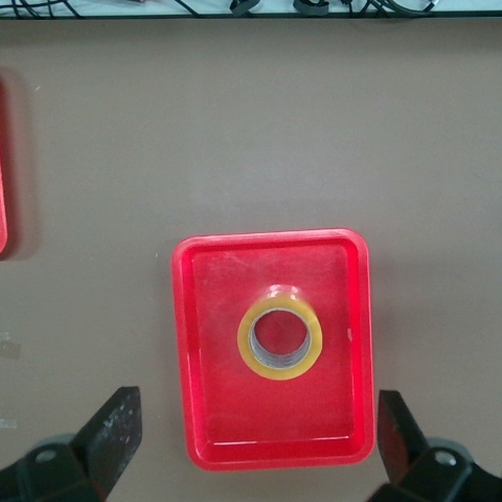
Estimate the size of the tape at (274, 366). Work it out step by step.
Real size ≈ 11.4 cm
Opposite edges: (260, 299), (299, 375)
Apparent size = √((299 - 260)² + (375 - 299)²) = 85 px
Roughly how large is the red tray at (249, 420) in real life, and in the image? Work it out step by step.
Real size ≈ 32.9 cm
Opposite edges: (268, 233), (281, 466)
Apparent size = √((281 - 268)² + (466 - 233)²) = 233 px
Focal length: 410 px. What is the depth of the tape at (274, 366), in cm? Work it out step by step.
Depth = focal length · real size / apparent size = 410 · 11.4 / 85 = 55.0 cm
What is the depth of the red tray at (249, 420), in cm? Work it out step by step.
Depth = focal length · real size / apparent size = 410 · 32.9 / 233 = 57.9 cm
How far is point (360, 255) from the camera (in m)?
0.548
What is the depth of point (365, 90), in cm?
55.6
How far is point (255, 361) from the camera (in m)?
0.536
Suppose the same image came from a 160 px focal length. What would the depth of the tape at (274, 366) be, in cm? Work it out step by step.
Depth = focal length · real size / apparent size = 160 · 11.4 / 85 = 21.5 cm
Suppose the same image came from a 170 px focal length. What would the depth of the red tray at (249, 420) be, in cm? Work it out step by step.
Depth = focal length · real size / apparent size = 170 · 32.9 / 233 = 24.0 cm
